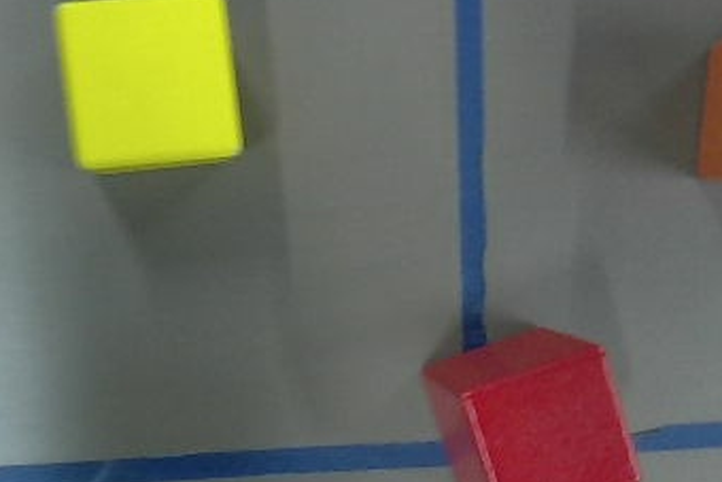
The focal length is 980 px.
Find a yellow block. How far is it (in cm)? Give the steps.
Position in the image: (149, 73)
Endpoints: (67, 90), (231, 72)
Span in pixels = √((231 - 67)² + (90 - 72)²) = 165 px
Physical span ≈ 4.9 cm
Depth = focal length · physical span / span in pixels = 980 · 4.9 / 165 = 29.1 cm
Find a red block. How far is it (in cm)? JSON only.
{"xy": [525, 406], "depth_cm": 31.2}
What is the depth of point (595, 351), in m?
0.313
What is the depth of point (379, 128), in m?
0.348
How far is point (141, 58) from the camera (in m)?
0.292
